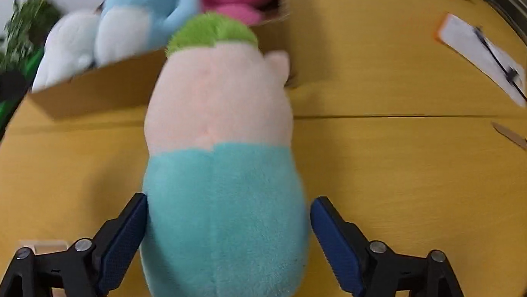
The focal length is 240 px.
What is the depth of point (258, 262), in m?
0.086
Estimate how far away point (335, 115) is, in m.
0.198
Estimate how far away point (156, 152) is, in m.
0.117
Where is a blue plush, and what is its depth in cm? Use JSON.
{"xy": [147, 5], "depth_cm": 24.3}
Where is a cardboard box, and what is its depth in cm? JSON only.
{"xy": [125, 83], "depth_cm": 25.1}
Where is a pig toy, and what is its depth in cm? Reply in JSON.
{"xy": [225, 242], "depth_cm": 8.8}
